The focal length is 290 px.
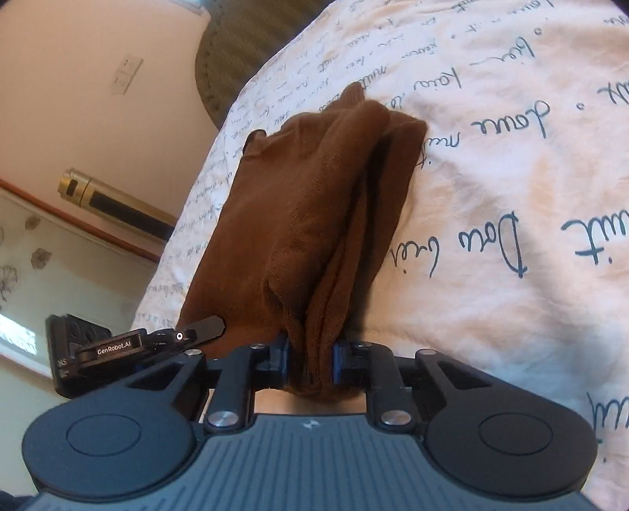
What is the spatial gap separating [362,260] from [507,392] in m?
0.10

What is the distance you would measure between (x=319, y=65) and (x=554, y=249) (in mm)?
436

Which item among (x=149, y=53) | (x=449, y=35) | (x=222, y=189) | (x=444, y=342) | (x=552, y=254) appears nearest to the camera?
(x=552, y=254)

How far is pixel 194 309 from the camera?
22.0 centimetres

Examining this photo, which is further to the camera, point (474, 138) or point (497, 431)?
point (474, 138)

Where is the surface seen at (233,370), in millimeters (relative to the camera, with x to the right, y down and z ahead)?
(-23, 31, 80)

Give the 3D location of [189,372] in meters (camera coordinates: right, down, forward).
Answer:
(-0.036, 0.032, 0.077)

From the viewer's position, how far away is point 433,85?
0.17 metres

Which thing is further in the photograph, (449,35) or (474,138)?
(449,35)

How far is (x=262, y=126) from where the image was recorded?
0.46m

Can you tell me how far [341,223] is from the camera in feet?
0.47

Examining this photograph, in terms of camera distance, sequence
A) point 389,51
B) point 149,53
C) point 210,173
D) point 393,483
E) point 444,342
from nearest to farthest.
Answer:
point 393,483, point 444,342, point 389,51, point 210,173, point 149,53

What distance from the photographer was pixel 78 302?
932 millimetres

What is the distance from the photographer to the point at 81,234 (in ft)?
3.75

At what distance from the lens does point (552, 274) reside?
3.11 inches

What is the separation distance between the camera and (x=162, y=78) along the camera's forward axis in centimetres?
89.9

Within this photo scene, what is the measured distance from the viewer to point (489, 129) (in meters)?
0.12

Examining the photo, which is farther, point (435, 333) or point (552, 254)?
point (435, 333)

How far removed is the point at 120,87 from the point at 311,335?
52.14 inches

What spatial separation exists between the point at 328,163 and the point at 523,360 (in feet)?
0.41

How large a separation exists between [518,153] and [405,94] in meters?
0.12

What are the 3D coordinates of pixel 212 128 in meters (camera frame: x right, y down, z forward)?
(-0.418, -0.568, 1.079)

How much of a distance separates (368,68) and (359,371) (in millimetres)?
305
